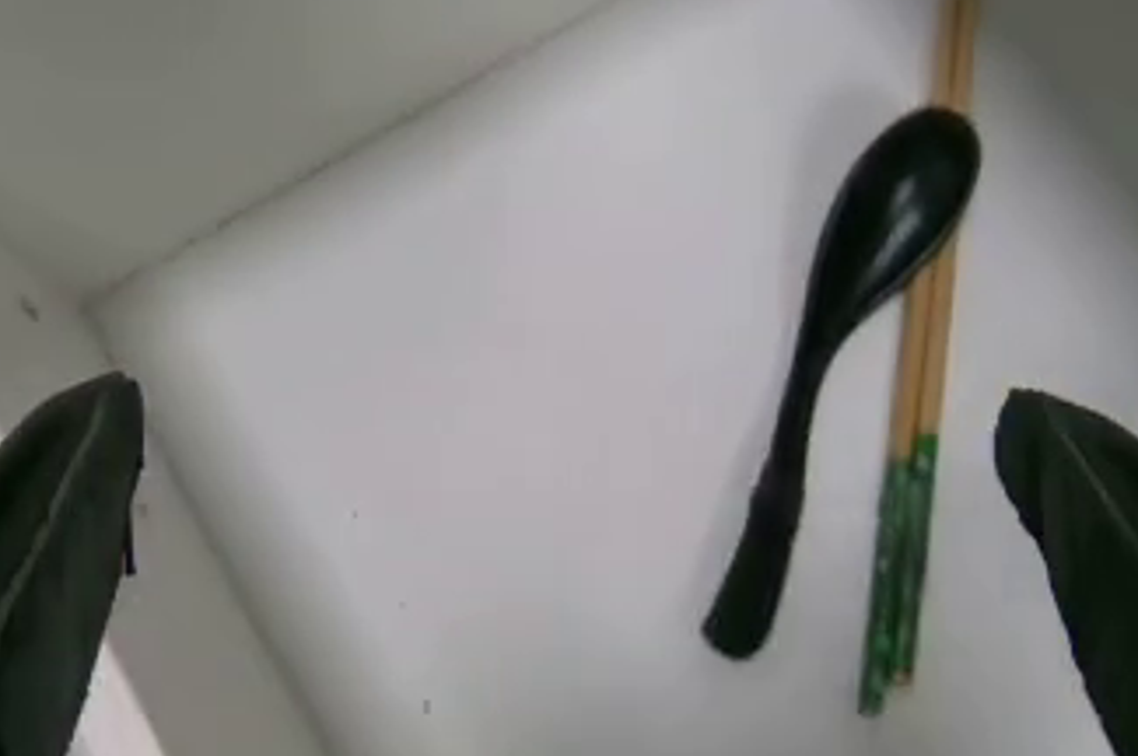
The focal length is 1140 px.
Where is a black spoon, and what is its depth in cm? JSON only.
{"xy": [905, 190], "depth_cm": 33.7}
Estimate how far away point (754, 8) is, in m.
0.383
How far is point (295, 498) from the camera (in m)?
0.362
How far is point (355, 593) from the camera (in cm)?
35.3
